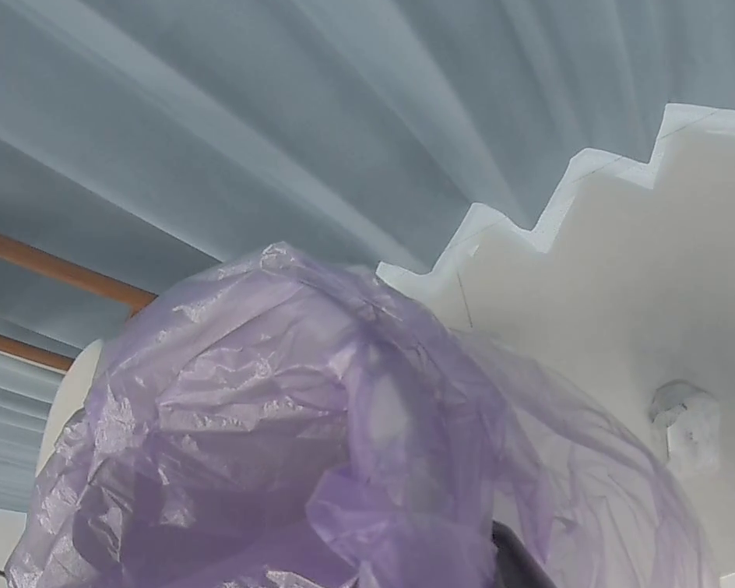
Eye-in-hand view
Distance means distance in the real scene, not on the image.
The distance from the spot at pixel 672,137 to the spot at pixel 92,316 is 1.091 metres.
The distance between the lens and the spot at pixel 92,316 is 0.726 metres.
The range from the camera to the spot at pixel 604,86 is 0.449 metres.
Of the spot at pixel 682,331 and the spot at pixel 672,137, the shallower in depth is the spot at pixel 682,331.
